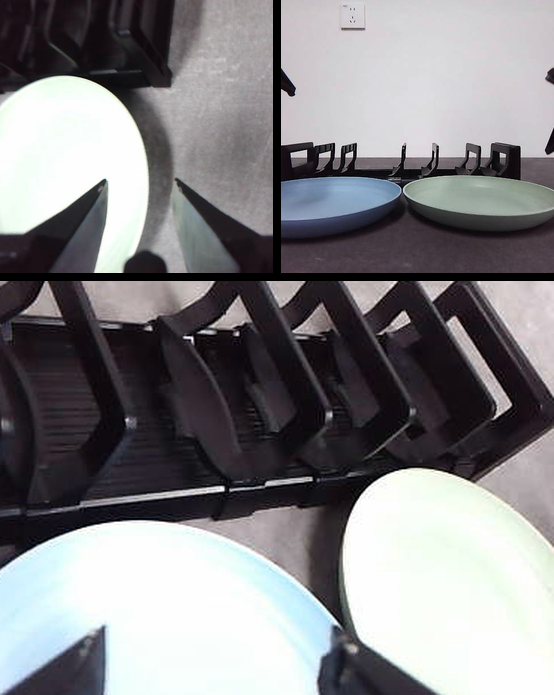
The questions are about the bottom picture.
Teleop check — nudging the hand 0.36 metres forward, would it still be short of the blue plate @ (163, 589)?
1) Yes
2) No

2

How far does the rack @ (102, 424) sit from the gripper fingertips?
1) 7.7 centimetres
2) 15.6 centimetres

2

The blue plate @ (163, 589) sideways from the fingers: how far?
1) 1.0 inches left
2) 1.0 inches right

1

